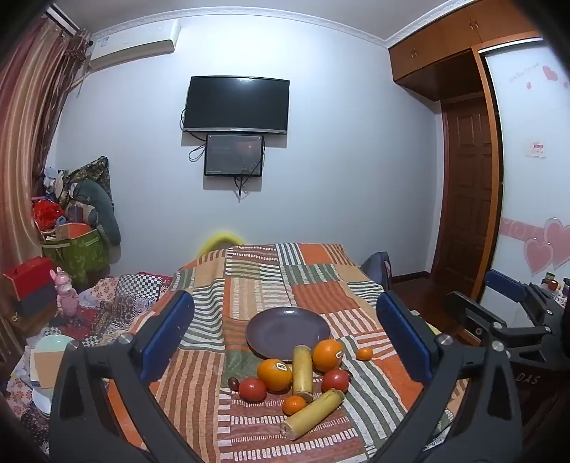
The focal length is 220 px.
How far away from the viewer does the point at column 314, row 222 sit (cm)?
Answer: 166.9
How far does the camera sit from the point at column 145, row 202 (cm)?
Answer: 133.8
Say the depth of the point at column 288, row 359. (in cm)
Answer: 37.3
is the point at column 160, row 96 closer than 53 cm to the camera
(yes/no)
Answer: no
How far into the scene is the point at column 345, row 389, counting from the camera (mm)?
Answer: 283
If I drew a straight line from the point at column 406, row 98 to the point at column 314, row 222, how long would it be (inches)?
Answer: 62.4
